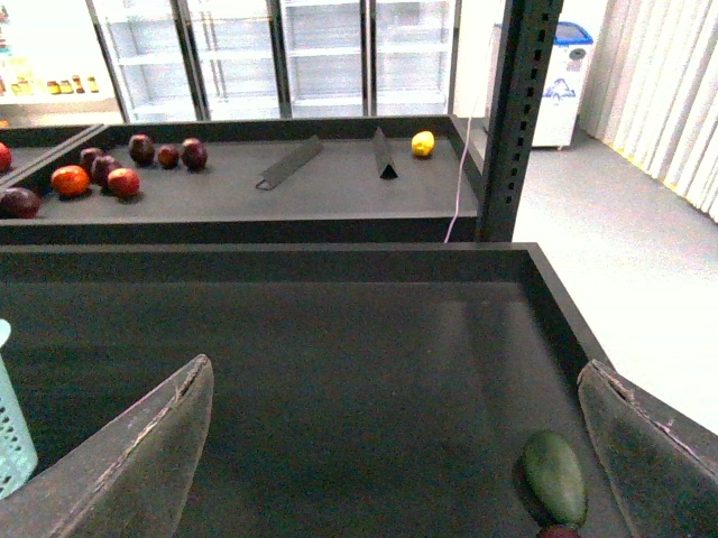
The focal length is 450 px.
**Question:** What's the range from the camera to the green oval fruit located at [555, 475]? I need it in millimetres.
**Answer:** 451 millimetres from the camera.

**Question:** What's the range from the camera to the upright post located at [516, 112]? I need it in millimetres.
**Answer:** 695 millimetres from the camera.

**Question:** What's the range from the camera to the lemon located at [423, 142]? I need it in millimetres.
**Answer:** 1376 millimetres from the camera.

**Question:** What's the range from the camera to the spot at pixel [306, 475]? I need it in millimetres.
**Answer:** 508 millimetres from the camera.

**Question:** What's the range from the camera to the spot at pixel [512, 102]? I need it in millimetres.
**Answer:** 688 millimetres from the camera.

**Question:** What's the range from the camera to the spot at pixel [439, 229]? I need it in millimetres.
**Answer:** 911 millimetres from the camera.

